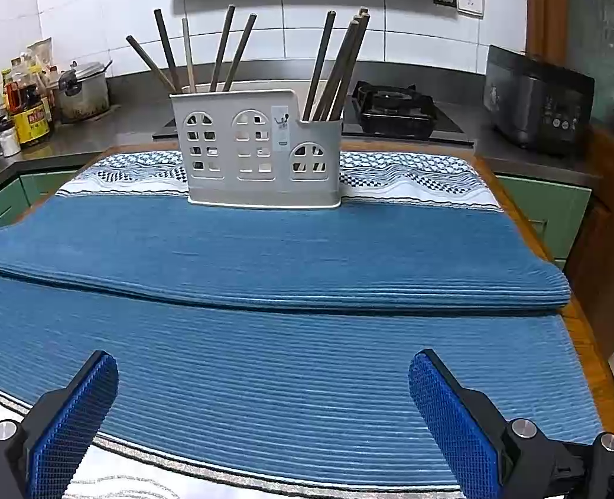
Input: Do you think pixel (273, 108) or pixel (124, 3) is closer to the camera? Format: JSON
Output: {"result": "pixel (273, 108)"}
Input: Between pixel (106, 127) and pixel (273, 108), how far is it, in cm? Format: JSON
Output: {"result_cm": 81.0}
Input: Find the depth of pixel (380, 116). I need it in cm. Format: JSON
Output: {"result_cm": 86.3}
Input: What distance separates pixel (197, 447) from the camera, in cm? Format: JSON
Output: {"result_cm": 19.9}
